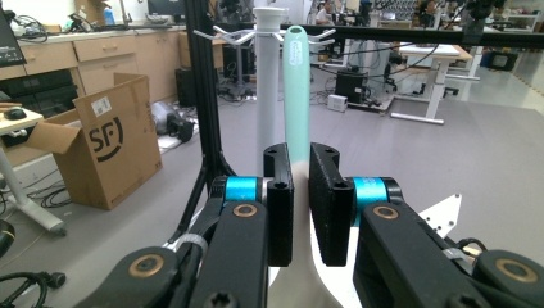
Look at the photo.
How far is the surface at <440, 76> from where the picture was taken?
9.1 feet

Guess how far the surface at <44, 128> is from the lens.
4.6 feet

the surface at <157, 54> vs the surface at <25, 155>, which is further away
the surface at <157, 54>

